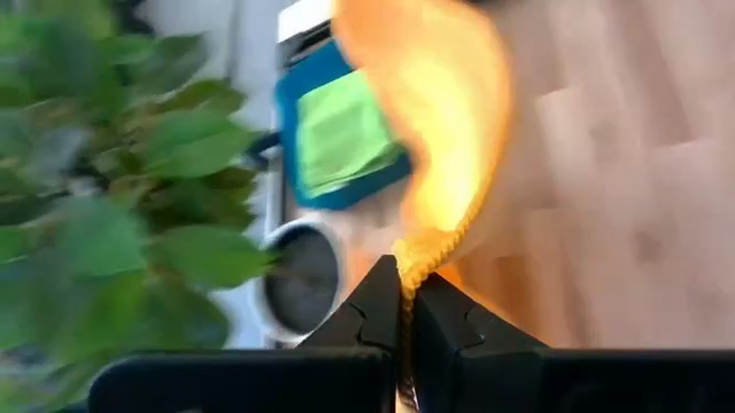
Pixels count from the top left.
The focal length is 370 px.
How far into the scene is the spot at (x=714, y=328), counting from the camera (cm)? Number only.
32.7
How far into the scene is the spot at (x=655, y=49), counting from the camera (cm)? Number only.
41.2
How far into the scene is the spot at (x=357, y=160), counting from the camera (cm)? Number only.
48.6
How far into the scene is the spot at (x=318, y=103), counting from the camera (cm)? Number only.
54.4
